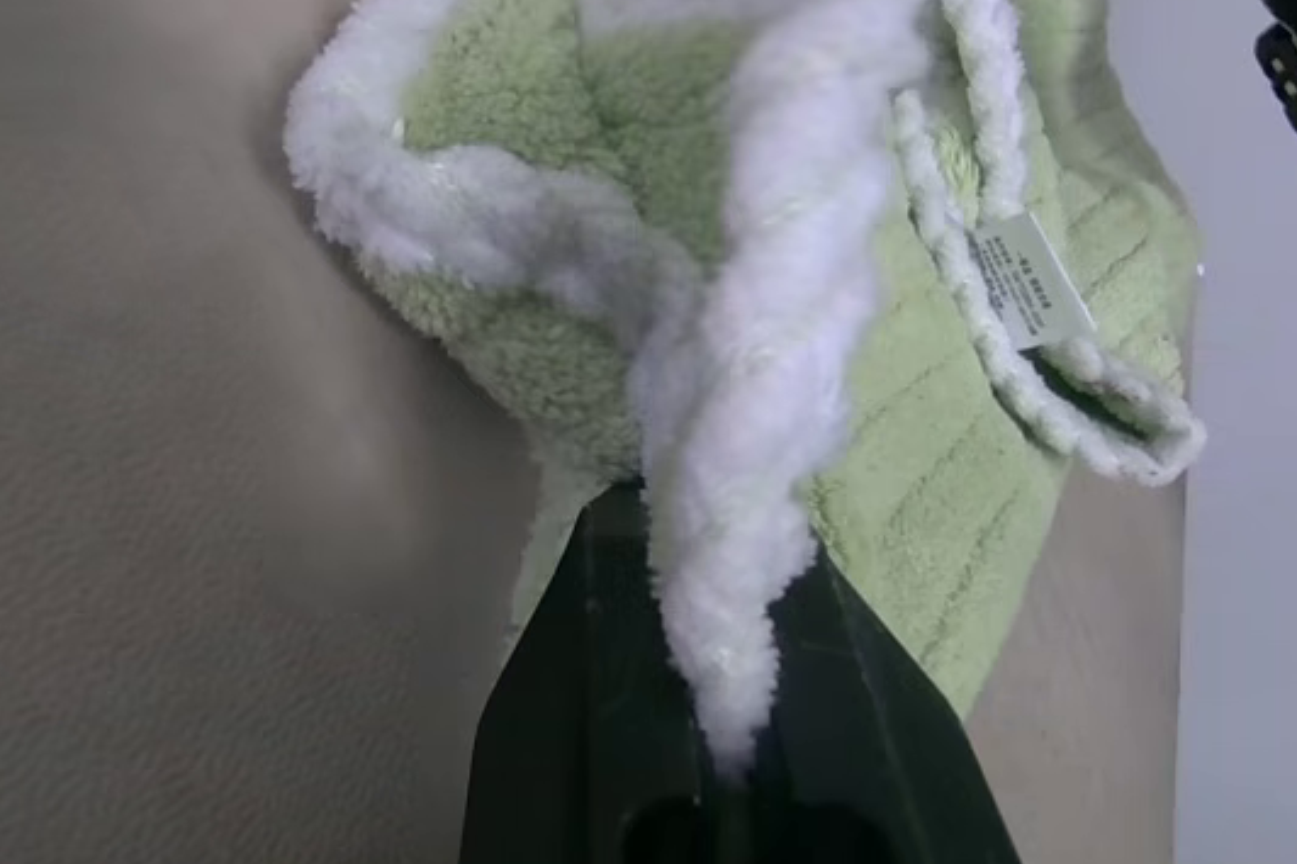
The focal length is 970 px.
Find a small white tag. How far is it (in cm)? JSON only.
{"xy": [1042, 310], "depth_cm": 15.0}
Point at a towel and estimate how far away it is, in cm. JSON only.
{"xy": [728, 351], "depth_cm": 6.3}
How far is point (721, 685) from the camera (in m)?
0.060
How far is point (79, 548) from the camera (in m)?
0.071
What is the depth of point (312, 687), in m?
0.080
